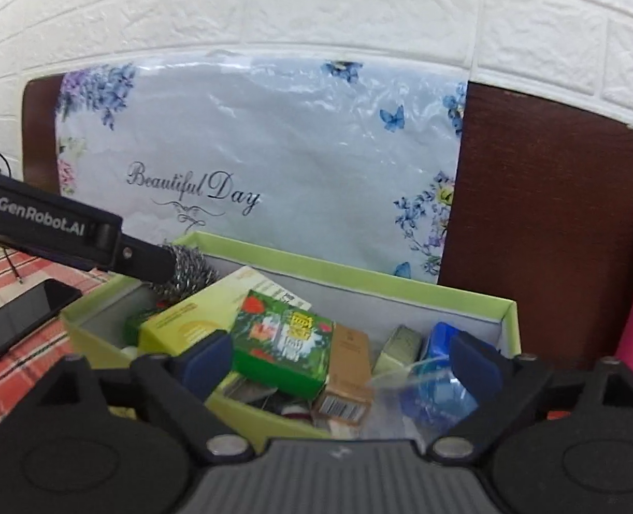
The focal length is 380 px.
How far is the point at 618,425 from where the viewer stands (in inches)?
1.94

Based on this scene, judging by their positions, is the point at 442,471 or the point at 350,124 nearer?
the point at 442,471

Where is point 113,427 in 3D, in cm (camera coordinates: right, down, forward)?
(-3.7, 3.1, 5.7)

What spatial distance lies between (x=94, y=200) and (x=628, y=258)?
55.4cm

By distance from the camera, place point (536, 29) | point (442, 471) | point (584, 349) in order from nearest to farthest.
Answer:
point (442, 471) → point (536, 29) → point (584, 349)

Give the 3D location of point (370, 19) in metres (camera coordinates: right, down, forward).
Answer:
(0.040, -0.187, 0.261)

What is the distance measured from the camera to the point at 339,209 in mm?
300

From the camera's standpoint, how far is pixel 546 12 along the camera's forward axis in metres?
0.20

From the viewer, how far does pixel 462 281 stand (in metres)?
0.28

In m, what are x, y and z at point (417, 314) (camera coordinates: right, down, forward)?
(0.078, 0.045, 0.289)

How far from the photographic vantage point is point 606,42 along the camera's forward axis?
0.19 m

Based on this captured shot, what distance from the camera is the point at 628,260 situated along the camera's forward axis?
0.726 ft

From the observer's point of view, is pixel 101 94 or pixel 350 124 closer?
pixel 350 124

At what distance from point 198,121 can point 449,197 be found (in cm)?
22.8

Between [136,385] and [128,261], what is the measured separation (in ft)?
0.32

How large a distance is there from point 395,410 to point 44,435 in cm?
21.6

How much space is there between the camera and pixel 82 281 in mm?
417

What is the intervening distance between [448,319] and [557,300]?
8.9cm

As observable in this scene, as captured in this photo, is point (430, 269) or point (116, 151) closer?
point (430, 269)

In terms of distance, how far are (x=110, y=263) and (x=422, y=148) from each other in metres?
0.21

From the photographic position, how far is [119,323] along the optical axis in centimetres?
25.9

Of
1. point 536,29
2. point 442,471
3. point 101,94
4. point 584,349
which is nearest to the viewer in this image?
point 442,471

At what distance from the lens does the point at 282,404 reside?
0.22 m
